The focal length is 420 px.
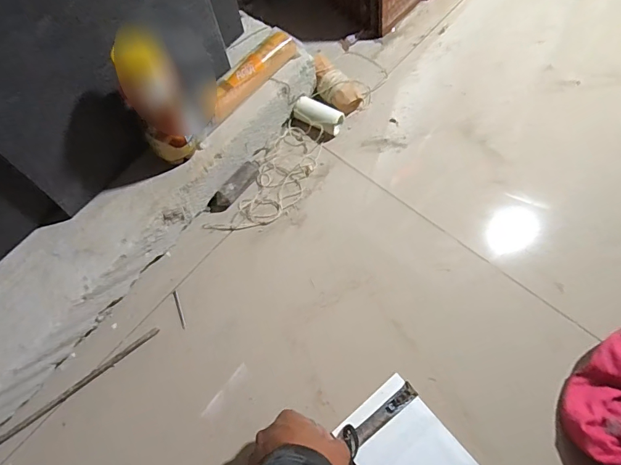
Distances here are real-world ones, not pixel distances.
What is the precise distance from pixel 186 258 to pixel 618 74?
672mm

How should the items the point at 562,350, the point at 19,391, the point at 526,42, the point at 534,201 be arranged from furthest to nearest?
the point at 526,42, the point at 534,201, the point at 562,350, the point at 19,391

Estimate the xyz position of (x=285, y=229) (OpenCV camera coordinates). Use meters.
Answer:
(-0.032, -0.003, 0.544)

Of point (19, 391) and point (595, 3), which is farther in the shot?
point (595, 3)

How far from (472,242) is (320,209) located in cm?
19.8

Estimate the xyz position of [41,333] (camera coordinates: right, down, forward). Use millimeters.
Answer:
(-273, 103, 413)

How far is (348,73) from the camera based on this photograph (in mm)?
647

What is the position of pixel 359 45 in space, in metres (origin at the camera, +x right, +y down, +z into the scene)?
(0.074, -0.284, 0.658)

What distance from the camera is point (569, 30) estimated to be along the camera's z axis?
0.67 meters

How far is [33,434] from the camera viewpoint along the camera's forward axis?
0.44 meters

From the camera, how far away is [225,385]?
1.522ft

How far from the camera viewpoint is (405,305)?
51.0cm

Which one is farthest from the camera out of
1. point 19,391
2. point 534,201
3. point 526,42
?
point 526,42

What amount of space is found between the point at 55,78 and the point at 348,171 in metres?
0.35

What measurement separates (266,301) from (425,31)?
49.4cm

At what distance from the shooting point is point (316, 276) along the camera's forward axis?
1.702 ft

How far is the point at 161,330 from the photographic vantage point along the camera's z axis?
0.48 m

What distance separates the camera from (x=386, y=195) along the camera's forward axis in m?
0.57

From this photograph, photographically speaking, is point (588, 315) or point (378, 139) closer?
point (588, 315)

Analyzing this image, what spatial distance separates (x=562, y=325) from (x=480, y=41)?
443 mm

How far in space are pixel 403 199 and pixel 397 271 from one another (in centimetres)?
10.3

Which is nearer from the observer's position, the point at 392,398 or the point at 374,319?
the point at 392,398

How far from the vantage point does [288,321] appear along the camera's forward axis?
49.4 centimetres
